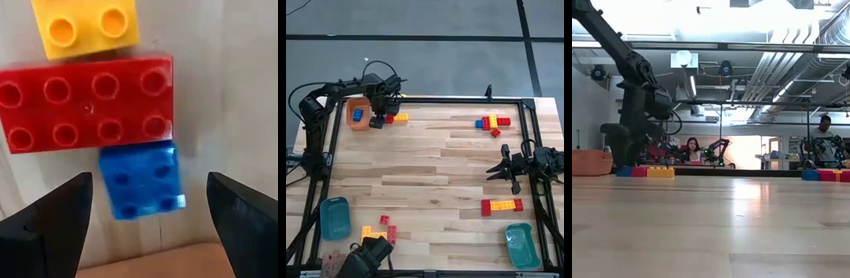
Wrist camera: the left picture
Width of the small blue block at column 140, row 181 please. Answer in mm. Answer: Close to 29 millimetres.
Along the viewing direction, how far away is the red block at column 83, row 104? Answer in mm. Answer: It's 85 millimetres away.
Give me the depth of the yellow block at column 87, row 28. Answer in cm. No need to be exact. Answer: Around 8 centimetres.
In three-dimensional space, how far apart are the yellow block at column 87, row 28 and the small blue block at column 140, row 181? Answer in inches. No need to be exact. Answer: It comes to 2 inches.
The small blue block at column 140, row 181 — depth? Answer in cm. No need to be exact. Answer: Maybe 10 centimetres.
